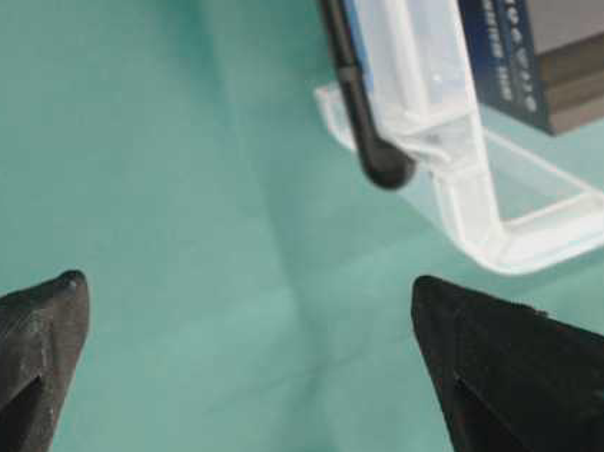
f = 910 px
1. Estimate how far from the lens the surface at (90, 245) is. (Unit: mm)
About 424 mm
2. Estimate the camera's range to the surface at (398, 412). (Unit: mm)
About 509 mm
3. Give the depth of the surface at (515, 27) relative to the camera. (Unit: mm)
About 336 mm
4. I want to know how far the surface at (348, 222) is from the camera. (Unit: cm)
About 46.1 cm
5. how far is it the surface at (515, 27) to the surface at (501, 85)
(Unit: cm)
About 3.2 cm
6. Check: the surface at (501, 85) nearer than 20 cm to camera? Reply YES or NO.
NO
